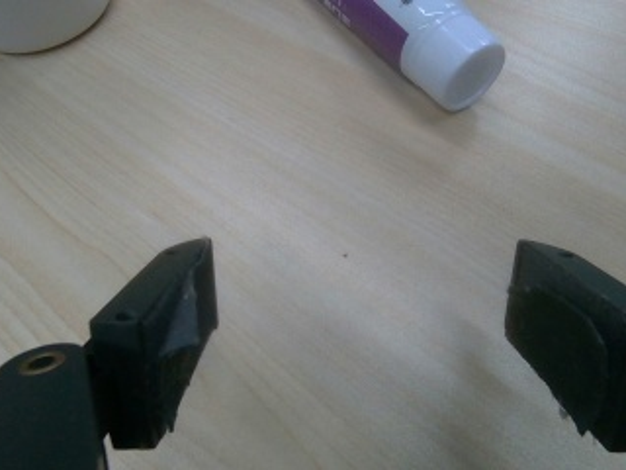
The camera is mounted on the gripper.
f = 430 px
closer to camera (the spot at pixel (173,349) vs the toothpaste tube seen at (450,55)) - the spot at pixel (173,349)
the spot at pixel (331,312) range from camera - 129 mm
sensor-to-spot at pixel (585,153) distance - 147 mm
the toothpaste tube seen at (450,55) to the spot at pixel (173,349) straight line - 122 mm
